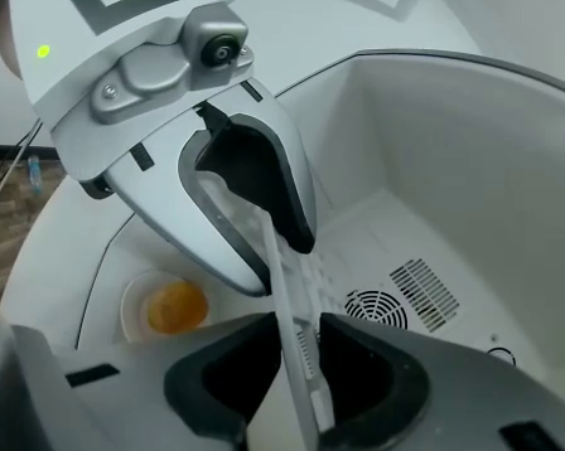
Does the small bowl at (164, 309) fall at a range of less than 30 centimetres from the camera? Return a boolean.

True

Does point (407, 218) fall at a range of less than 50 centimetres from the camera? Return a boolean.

True

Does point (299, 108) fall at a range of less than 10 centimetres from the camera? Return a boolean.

False

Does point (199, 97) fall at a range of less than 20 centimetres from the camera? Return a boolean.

True

